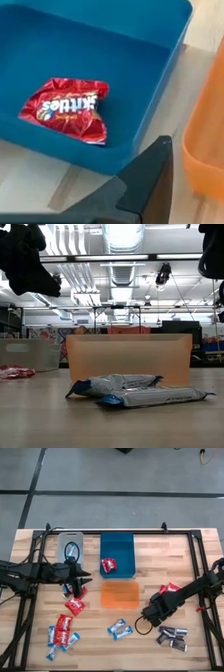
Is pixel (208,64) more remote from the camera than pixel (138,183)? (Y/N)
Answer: Y
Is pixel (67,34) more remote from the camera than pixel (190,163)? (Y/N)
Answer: Y
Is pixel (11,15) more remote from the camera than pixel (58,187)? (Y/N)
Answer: Y
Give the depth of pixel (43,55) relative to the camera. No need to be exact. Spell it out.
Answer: three hundred sixty-five millimetres
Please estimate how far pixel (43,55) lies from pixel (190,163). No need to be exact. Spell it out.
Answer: two hundred twenty-one millimetres
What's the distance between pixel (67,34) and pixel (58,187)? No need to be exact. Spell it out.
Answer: one hundred eighty-six millimetres
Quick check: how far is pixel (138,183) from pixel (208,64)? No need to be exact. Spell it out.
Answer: two hundred ninety-seven millimetres
